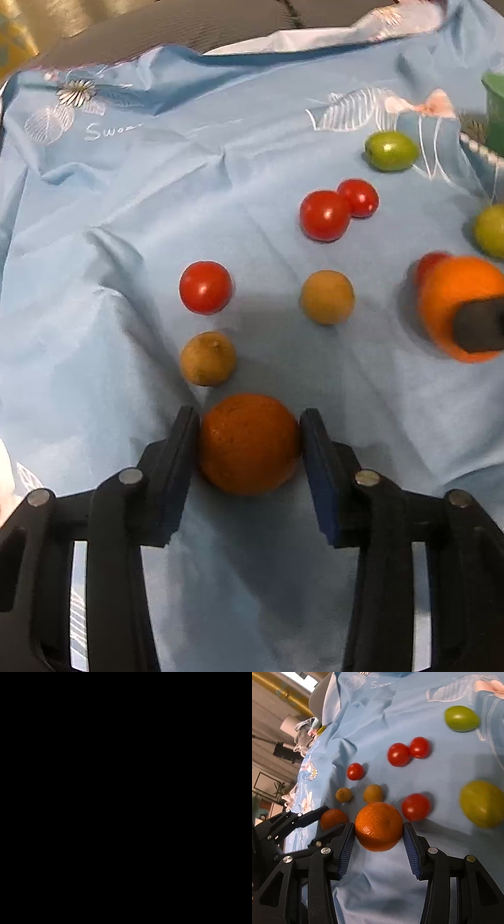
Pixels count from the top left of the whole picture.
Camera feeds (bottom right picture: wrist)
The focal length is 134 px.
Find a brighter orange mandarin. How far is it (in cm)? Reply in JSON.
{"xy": [379, 826], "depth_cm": 10.0}
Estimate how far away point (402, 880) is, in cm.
11.1
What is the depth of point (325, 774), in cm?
28.5
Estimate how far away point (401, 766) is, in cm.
17.0
